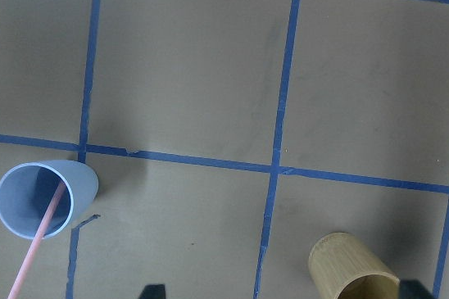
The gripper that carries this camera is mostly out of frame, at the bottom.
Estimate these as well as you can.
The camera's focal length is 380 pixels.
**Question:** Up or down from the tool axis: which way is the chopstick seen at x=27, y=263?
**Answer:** down

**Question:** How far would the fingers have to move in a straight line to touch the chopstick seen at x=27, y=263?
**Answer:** about 31.4 centimeters

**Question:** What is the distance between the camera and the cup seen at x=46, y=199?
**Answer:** about 45.5 centimeters

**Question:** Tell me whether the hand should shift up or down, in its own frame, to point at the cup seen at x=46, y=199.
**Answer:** down

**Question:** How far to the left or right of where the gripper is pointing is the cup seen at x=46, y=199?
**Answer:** left by 25.8 centimeters

